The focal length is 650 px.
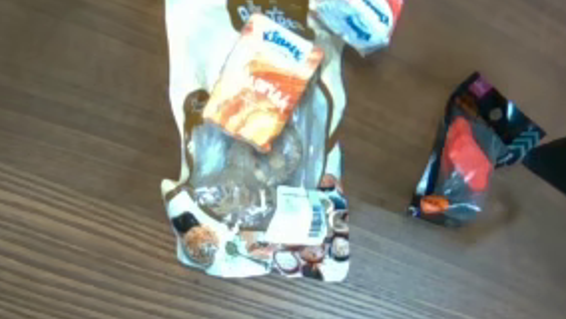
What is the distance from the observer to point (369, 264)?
0.515 meters

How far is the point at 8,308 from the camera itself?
14.88 inches

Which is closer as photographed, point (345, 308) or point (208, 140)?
point (208, 140)

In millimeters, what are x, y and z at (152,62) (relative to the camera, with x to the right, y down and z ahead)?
(-89, -65, 431)

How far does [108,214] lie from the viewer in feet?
1.353

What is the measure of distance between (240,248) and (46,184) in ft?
0.440

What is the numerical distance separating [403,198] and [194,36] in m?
0.215

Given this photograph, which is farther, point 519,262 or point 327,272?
point 519,262

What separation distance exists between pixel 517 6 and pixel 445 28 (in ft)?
0.263

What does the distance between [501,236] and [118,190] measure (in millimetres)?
336

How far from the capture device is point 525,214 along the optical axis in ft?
1.962

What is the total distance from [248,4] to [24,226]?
0.692 ft

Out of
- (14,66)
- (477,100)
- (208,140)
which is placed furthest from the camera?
(477,100)

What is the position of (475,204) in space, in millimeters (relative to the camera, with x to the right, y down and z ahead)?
(145, 36, 537)

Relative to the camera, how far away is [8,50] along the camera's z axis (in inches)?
15.09

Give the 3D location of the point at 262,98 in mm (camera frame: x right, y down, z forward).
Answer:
(-15, -37, 406)

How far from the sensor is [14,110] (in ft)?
1.260

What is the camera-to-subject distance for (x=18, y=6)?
38.7 centimetres

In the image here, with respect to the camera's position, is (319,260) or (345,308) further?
(345,308)

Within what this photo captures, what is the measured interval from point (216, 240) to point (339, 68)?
0.542 ft

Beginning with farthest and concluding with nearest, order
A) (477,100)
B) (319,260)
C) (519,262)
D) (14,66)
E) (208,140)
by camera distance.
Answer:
(519,262) → (477,100) → (319,260) → (208,140) → (14,66)

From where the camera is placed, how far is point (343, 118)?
19.98 inches

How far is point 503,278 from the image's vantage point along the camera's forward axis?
584 millimetres
